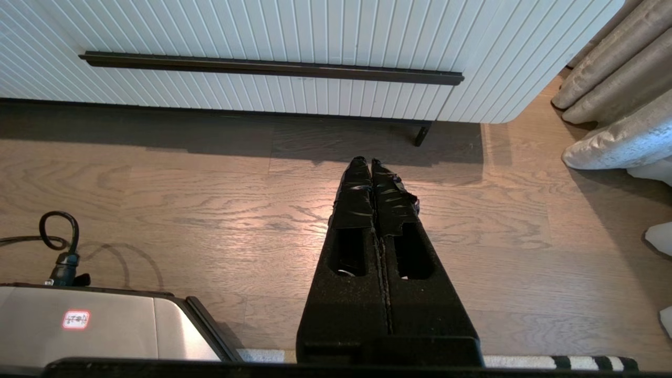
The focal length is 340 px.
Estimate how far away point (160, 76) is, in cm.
58.0
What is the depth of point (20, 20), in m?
0.481
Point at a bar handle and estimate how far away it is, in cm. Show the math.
Pixel: (270, 67)
Edges: (80, 58), (464, 79)
Size in the image = √((464 − 80)² + (79 − 58)²) = 385 px
Real size ≈ 59.9 cm
Depth = focal length × real size ÷ size in the image = 340 × 59.9 ÷ 385 = 52.9 cm
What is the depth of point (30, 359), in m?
0.398
